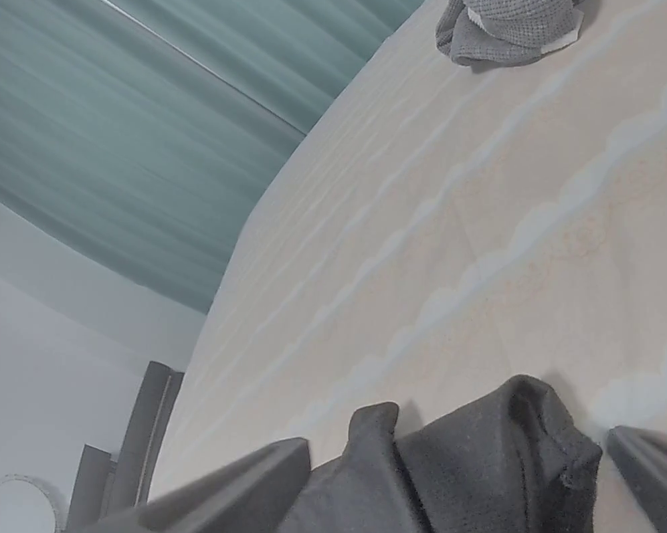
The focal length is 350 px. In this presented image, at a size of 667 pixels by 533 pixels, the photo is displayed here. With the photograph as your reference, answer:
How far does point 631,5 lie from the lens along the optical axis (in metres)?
0.12

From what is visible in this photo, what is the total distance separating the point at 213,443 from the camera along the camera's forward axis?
0.41m

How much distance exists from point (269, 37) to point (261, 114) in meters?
0.35

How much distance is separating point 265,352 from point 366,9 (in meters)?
1.37

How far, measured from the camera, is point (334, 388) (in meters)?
0.20

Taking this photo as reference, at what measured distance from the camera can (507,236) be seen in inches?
5.18

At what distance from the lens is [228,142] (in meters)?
1.72

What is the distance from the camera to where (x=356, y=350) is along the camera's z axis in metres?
0.20

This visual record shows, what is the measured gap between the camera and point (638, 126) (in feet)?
0.30

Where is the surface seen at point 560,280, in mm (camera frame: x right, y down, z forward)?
(75, 5, 100)

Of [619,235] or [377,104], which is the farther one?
[377,104]

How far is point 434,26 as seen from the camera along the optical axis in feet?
1.63

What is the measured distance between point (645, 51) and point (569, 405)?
0.16 meters

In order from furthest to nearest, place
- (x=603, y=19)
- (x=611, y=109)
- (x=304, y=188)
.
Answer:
(x=304, y=188), (x=603, y=19), (x=611, y=109)

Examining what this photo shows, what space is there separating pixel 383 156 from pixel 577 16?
0.692 feet

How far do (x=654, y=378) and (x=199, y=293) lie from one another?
9.188 ft

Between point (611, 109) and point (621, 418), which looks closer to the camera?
point (621, 418)

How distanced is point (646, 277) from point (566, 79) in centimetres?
12.9

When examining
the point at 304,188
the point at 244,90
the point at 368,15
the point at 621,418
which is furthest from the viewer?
the point at 244,90

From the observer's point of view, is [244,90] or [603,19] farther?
[244,90]

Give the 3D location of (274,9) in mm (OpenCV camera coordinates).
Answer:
(-299, -1006, 1244)

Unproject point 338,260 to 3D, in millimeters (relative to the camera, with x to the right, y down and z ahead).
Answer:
(4, -5, 292)

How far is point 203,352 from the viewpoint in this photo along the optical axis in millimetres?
828
